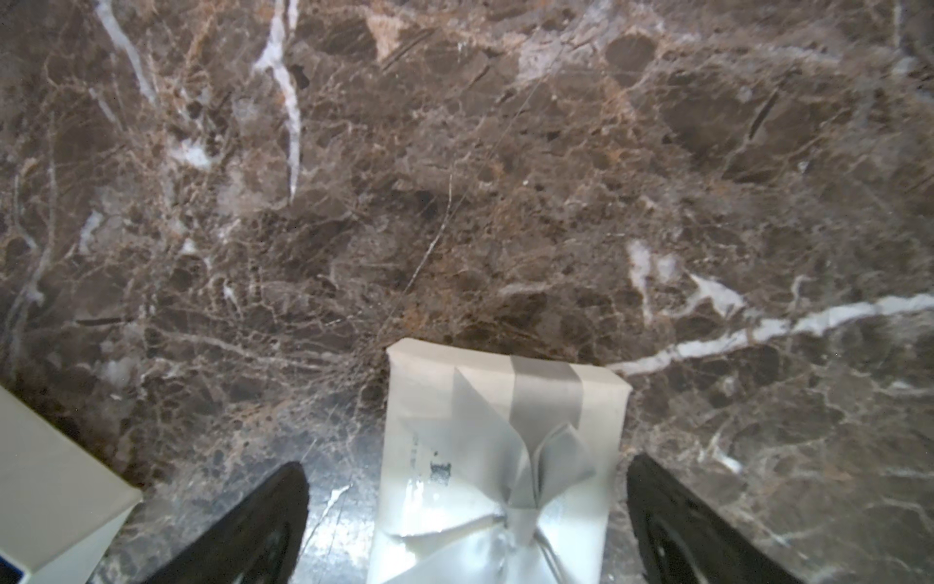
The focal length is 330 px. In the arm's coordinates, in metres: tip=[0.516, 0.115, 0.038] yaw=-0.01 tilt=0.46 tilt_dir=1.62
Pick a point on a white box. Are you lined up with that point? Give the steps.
White box: at (429, 501)
Spot straight below the gripper: (467, 475)
Error right in the image ≈ -0.011 m
Error up in the image ≈ -0.008 m
Image right, in the arm's axes = (cos(yaw), sin(yaw)) = (cos(-0.01), sin(-0.01)) = (1.000, -0.010)
Image up, in the arm's axes = (-sin(yaw), cos(yaw)) = (0.010, 1.000)
Move = error right * image right + error up * image up = -0.011 * (1.000, -0.010) + (-0.008) * (0.010, 1.000) = (-0.011, -0.008) m
Target = tip + move = (0.516, 0.115) + (-0.011, -0.008) = (0.505, 0.107) m
Distance to move = sqrt((-0.011)^2 + (-0.008)^2) = 0.014 m
Lined up (within 0.02 m)? 0.014 < 0.02, so yes
